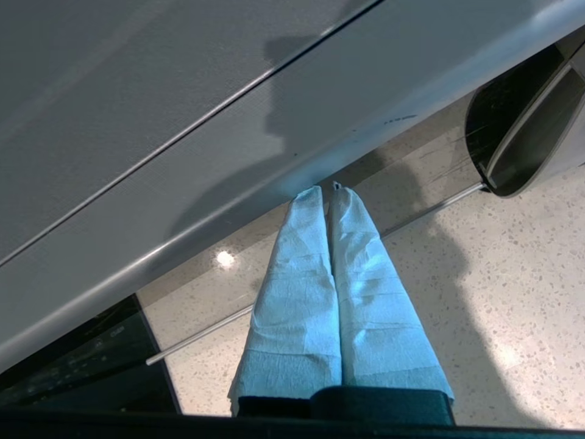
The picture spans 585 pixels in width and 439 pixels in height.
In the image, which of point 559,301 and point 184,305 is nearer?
point 559,301

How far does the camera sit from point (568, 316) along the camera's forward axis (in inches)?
12.31

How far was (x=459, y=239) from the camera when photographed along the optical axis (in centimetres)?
34.4

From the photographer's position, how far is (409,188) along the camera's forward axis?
362 millimetres

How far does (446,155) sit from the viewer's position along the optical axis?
35.5 cm

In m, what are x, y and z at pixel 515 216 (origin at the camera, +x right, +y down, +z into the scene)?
(0.185, -0.002, 0.331)

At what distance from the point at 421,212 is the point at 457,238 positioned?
37mm

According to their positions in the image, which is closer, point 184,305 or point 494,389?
point 494,389

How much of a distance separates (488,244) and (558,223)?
0.055 metres

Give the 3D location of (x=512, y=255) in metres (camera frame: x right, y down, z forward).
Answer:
(0.182, 0.030, 0.329)

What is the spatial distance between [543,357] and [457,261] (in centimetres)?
9.7

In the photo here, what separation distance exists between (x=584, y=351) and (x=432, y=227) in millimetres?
147

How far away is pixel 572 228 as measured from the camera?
31.7 cm

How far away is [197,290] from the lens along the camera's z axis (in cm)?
42.4

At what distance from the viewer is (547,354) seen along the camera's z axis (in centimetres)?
31.5

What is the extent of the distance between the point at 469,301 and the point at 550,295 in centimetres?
6.0

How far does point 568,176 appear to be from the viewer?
32.2 cm

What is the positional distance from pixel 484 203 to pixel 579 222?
7.0 centimetres

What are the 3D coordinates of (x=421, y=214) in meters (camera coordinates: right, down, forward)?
(0.115, -0.005, 0.355)

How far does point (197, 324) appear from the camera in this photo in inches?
16.56
